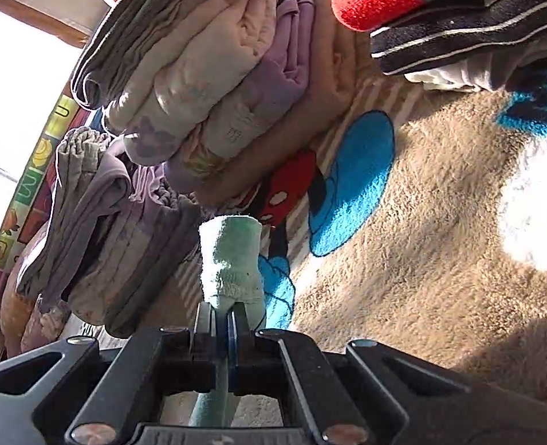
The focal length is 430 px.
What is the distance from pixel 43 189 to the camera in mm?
1678

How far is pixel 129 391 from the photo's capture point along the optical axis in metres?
0.067

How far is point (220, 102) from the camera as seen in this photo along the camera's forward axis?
361 mm

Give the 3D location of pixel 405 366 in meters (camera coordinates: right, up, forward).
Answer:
(0.028, -0.029, 0.082)

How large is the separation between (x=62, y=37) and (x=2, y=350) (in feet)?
5.352

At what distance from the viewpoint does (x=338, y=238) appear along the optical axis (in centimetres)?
28.1

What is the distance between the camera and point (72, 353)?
0.079 metres

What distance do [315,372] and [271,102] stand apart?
0.288m

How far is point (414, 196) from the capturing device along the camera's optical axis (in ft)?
0.765

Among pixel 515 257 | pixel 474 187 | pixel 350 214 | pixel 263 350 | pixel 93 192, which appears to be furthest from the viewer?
pixel 93 192

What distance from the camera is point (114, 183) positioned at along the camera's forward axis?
18.90 inches

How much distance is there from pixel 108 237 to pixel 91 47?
25.5 centimetres

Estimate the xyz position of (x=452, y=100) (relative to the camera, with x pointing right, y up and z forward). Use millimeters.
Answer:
(110, 72, 236)

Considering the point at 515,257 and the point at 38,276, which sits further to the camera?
the point at 38,276

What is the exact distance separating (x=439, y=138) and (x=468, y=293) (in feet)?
0.325

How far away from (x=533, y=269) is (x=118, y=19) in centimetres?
37.8

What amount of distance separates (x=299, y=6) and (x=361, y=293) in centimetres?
30.8

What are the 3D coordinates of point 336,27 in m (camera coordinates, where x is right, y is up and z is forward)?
(0.065, 0.186, 0.380)

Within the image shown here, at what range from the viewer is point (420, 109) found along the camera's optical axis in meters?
0.259

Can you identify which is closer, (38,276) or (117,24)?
(117,24)

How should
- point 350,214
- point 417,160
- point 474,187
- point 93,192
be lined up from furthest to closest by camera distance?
point 93,192 → point 350,214 → point 417,160 → point 474,187

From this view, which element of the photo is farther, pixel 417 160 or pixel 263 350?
pixel 417 160

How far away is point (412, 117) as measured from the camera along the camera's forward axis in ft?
0.867
